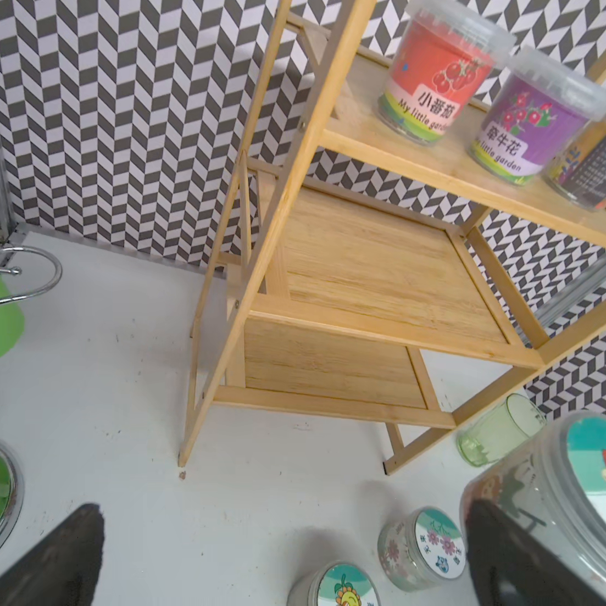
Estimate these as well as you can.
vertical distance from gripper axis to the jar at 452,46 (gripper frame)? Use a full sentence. Relative to where the jaws point in the wrist view, the jar at 452,46 is 11.4 cm up.
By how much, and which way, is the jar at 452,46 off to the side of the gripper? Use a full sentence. Laterally, the jar at 452,46 lies away from the gripper tips by 10.4 cm to the right.
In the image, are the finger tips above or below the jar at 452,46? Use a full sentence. The finger tips appear below the jar at 452,46 in the image.
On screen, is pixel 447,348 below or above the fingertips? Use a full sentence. In the picture, pixel 447,348 is above the fingertips.
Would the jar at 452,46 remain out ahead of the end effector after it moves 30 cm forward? No.
